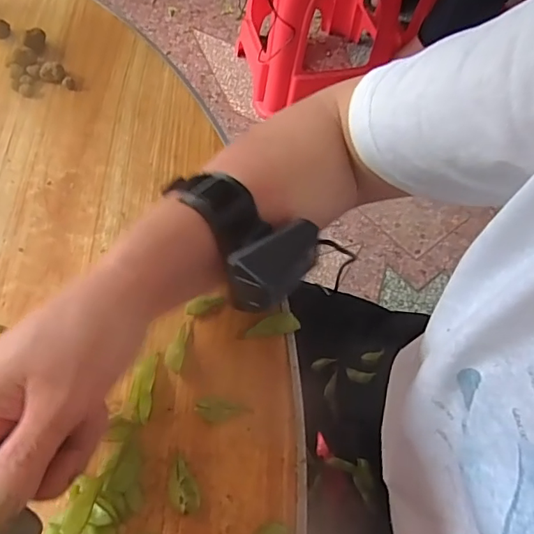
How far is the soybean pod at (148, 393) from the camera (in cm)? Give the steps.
Edge pixels: (151, 354), (141, 423)
Actual span ≈ 4.3 cm
Span in pixels = √((151 - 141)² + (423 - 354)²) = 70 px
Focal length ≈ 510 px
Distance = focal length · actual span / span in pixels = 510 · 4.3 / 70 = 31.3 cm
